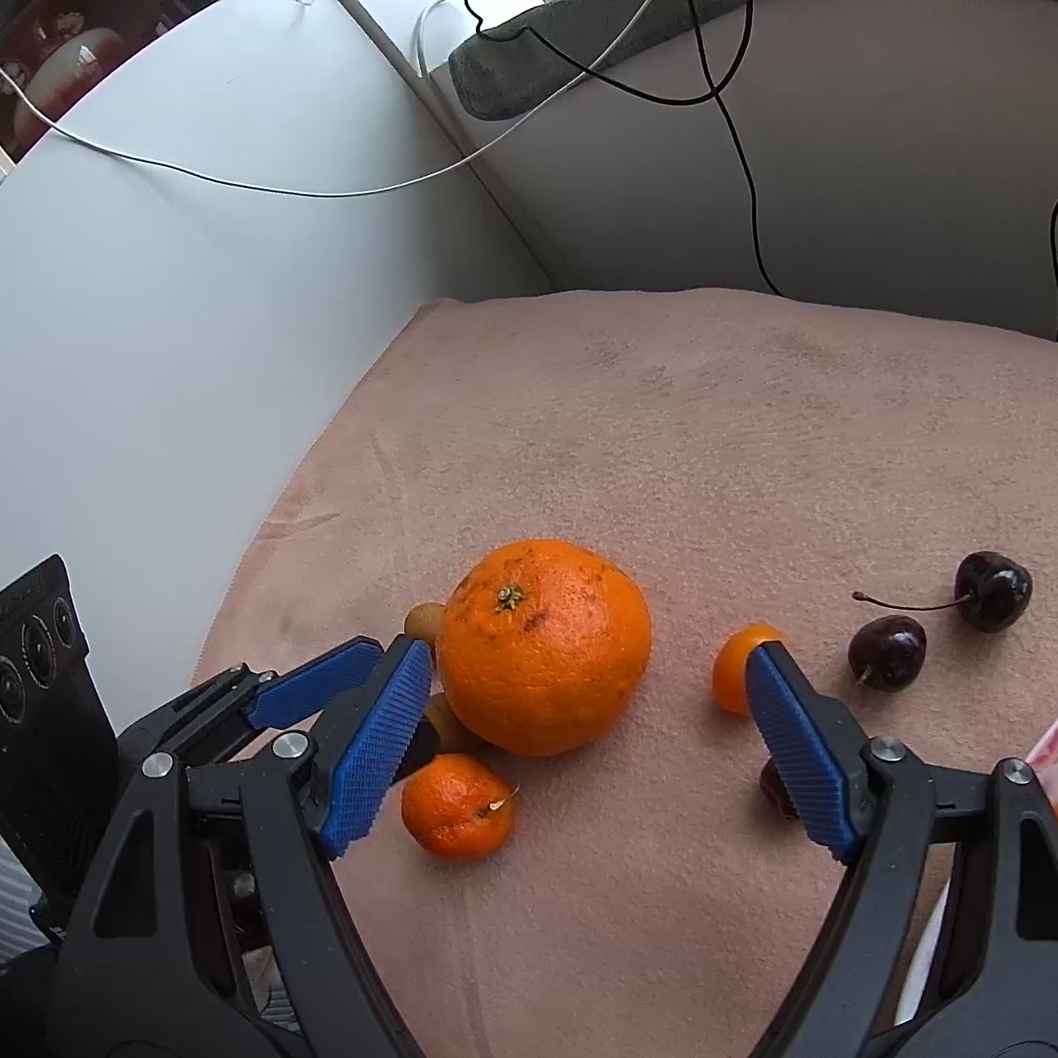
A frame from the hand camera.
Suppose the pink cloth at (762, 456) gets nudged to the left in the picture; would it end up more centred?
yes

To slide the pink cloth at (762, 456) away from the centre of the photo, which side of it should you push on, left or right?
left

